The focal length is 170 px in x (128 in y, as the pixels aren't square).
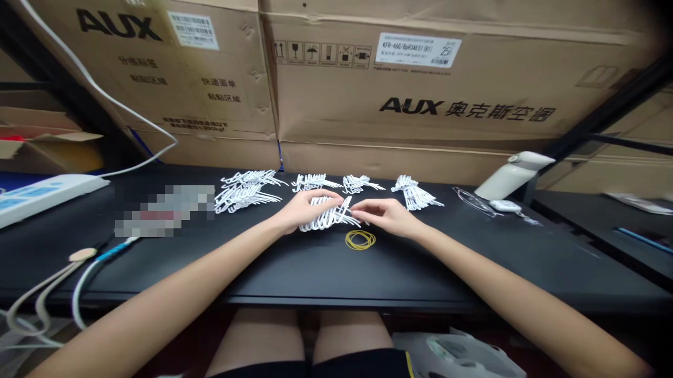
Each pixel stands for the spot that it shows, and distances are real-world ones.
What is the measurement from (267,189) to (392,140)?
368 mm

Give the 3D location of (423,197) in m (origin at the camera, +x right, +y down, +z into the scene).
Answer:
(0.201, 0.025, 0.380)

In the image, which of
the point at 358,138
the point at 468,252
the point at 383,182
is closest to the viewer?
the point at 468,252

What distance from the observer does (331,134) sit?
42.3 cm

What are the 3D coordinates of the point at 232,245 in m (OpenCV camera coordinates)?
(-0.131, 0.094, 0.210)

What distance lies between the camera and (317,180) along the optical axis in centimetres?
43.6

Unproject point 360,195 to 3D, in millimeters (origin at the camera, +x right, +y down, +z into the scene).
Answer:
(64, 21, 431)

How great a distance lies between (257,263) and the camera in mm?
268

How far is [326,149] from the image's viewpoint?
460 mm

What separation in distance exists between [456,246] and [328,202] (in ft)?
0.668

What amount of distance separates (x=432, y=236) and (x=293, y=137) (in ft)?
1.367

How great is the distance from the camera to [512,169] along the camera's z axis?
41.9cm

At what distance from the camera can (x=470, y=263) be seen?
0.718 ft

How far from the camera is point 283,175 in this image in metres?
0.538

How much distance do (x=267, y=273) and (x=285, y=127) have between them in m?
0.410

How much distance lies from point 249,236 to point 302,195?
111 millimetres

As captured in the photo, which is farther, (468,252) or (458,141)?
(458,141)

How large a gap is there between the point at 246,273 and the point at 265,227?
0.375 feet

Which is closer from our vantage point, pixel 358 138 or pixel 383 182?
pixel 358 138

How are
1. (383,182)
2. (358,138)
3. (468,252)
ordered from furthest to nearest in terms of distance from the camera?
(383,182) > (358,138) > (468,252)

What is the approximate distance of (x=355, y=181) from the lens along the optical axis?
0.451 meters

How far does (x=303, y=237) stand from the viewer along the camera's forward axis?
31.7 cm
